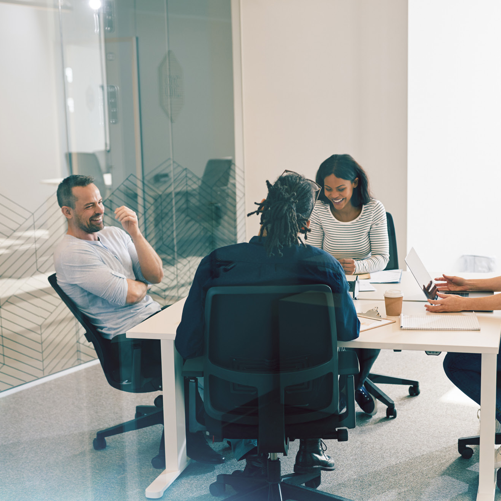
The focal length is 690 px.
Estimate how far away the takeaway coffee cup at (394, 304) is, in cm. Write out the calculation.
Edge pixels: (393, 289), (393, 316)
Physical size ≈ 9.1 cm
Size in the image = 316 - 289 = 27 px
Distance from the camera = focal length * physical size / size in the image = 690 * 9.1 / 27 = 232.6 cm
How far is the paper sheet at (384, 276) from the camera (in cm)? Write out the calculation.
Edge pixels: (370, 275), (401, 275)
Physical size ≈ 13.1 cm
Size in the image = 401 - 370 = 31 px
Distance from the camera = focal length * physical size / size in the image = 690 * 13.1 / 31 = 291.6 cm
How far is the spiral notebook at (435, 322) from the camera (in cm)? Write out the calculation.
Edge pixels: (400, 321), (478, 321)
Physical size ≈ 24.9 cm
Size in the image = 478 - 400 = 78 px
Distance from the camera = focal length * physical size / size in the image = 690 * 24.9 / 78 = 220.3 cm
